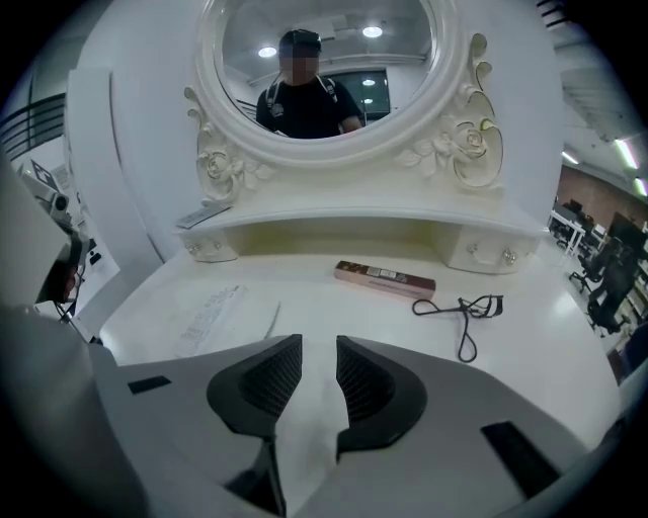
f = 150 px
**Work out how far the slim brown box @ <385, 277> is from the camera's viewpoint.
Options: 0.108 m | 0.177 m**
0.177 m

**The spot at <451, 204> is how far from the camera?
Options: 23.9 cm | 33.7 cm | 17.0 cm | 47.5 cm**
17.0 cm

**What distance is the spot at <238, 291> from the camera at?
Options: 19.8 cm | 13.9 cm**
19.8 cm

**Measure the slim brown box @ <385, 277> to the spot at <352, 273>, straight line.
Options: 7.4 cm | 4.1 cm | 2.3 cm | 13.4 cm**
4.1 cm

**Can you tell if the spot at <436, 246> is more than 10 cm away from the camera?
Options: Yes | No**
Yes

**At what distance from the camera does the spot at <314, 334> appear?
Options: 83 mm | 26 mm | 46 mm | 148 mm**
148 mm

